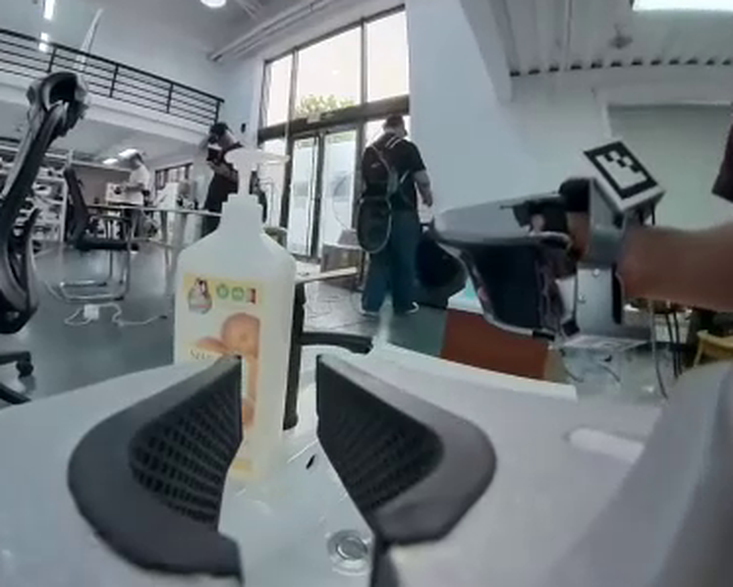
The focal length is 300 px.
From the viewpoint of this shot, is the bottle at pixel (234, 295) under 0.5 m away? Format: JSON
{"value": true}

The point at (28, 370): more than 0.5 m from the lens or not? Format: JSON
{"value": true}

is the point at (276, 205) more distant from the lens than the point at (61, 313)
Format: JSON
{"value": true}

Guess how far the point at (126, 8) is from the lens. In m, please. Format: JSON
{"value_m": 2.63}

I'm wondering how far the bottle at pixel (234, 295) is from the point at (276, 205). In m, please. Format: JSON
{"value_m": 5.61}

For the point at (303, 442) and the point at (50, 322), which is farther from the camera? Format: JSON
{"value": "point at (50, 322)"}

